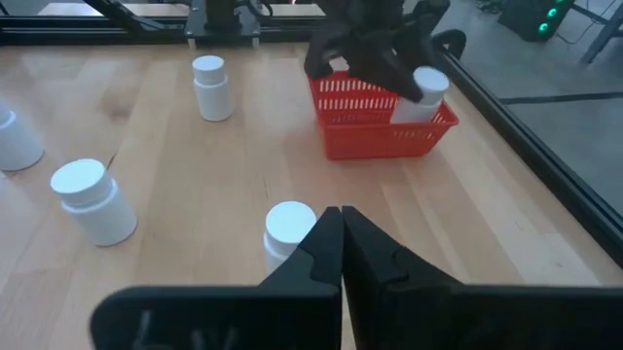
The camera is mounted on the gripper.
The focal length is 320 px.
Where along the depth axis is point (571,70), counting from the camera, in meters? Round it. 2.59 meters
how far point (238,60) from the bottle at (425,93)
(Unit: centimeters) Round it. 34 centimeters
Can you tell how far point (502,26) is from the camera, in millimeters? 3218 millimeters
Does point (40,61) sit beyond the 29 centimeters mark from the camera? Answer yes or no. yes
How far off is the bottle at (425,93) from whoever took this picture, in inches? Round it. 12 inches
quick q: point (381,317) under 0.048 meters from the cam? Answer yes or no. no
